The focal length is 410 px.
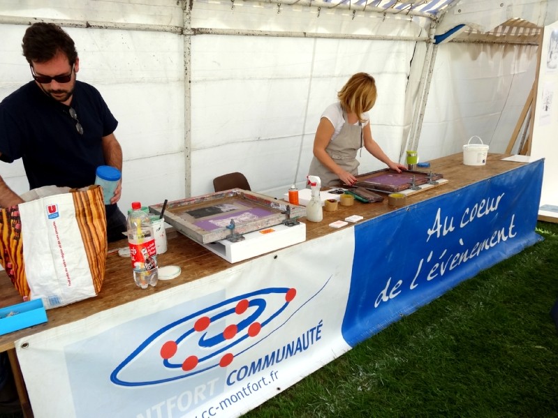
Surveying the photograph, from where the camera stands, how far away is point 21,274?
129 centimetres

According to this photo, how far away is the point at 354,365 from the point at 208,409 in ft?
2.77

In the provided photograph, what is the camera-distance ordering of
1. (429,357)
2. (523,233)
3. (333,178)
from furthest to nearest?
(523,233)
(333,178)
(429,357)

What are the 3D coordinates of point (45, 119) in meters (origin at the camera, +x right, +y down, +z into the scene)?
(-1.03, -0.39, 1.79)

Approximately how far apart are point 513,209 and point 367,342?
6.64ft

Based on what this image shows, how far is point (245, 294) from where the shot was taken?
1725mm

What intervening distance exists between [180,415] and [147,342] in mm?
420

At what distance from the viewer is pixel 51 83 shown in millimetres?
1657

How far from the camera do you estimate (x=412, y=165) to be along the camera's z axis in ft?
10.5

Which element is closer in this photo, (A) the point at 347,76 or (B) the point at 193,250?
(B) the point at 193,250

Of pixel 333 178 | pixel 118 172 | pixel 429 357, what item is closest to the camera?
pixel 118 172

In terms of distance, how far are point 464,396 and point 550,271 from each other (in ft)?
5.93

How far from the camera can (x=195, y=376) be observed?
166cm

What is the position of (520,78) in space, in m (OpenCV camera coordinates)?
(3.86, -2.09, 6.50)

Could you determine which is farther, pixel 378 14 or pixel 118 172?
pixel 378 14

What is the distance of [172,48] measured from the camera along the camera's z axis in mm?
2808

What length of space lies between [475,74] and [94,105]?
16.7 ft

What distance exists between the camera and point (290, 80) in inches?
138

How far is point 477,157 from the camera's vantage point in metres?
3.50

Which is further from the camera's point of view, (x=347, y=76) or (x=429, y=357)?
(x=347, y=76)

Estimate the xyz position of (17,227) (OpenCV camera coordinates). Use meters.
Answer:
(-0.79, 0.05, 1.23)

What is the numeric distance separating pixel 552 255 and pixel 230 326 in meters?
3.18

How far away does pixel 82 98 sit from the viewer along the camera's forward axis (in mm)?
1953
